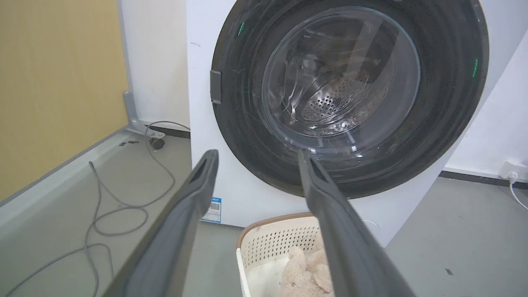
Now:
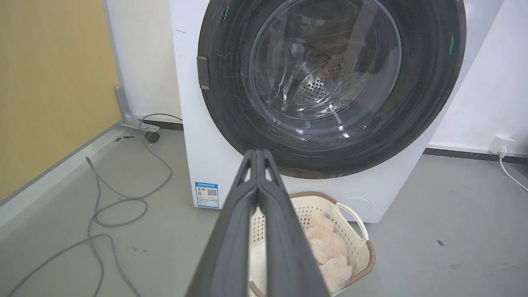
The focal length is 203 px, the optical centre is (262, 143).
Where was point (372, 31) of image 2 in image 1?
[390, 53]
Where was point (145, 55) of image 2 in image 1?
[156, 62]
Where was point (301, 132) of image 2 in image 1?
[313, 151]
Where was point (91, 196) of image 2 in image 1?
[91, 201]
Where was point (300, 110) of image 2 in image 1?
[312, 128]
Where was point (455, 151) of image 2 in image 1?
[464, 174]
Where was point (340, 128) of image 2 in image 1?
[354, 148]
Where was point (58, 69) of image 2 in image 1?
[69, 72]
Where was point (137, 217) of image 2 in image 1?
[136, 226]
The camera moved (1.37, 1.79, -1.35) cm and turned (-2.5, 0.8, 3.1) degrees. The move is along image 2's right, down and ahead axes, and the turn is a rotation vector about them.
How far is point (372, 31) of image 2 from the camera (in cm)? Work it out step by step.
Match in image 1: (390, 53)
Lens distortion: small
Corrected for the turn = (390, 53) rotated by (2.5, -0.8, -3.1) degrees = (383, 36)
Shift in x = 383 - 372 = 11 px
Pixels from centre = 383 - 262 = 121 px
Depth = (focal length · move right - pixels from centre · move ahead) / shift = (203 · 1.37 - 121 · (-1.35)) / 11 = (278.11 - (-163.35)) / 11 = 441.46 / 11 = 40.1 cm
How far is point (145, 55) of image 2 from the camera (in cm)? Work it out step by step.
Match in image 1: (156, 62)
Lens distortion: small
Corrected for the turn = (156, 62) rotated by (2.5, -0.8, -3.1) degrees = (146, 57)
Shift in y = 57 - 55 = 2 px, too small to triangulate
Depth ≈ 93.1 cm
